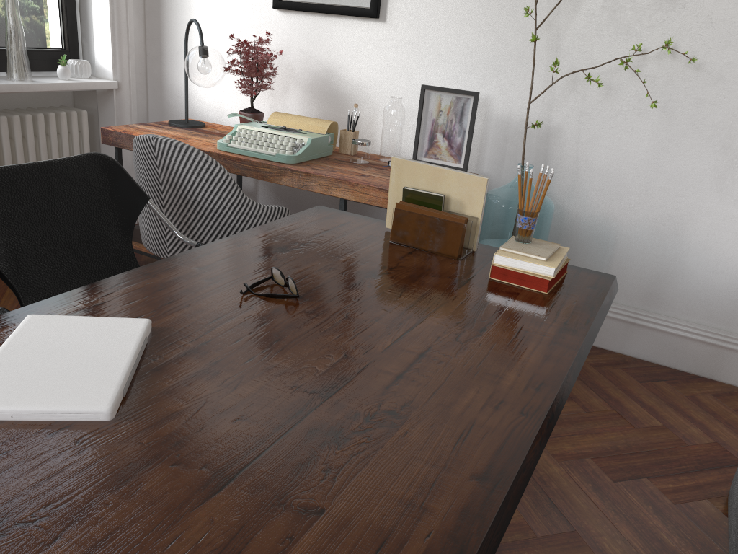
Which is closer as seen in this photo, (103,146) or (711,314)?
(711,314)

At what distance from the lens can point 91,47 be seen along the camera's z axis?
3.84m

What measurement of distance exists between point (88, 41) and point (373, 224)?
9.08ft

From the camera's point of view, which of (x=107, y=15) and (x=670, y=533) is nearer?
(x=670, y=533)

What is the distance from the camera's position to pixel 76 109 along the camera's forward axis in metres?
3.83

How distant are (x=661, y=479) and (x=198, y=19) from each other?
334 centimetres

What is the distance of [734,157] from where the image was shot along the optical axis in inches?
105

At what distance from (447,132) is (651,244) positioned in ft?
3.51

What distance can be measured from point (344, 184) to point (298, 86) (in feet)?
3.74

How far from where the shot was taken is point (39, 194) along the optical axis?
75.9 inches

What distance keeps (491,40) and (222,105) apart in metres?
1.67

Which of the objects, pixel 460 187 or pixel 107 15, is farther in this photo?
pixel 107 15

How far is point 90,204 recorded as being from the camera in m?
2.07

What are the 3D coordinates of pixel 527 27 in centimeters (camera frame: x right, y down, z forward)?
(72, -119, 290)

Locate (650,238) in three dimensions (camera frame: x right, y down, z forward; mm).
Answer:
(1285, -240, 2918)

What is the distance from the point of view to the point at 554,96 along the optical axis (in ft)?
9.61

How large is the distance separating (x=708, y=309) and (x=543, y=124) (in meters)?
1.13

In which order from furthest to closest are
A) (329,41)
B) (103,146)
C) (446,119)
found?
(103,146), (329,41), (446,119)

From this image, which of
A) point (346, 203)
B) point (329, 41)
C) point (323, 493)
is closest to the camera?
point (323, 493)

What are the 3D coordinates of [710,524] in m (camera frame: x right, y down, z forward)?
(1.08, 0.73, 2.01)

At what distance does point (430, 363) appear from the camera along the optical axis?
1225mm

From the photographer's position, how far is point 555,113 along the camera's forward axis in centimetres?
295

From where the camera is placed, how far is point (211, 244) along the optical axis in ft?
5.71
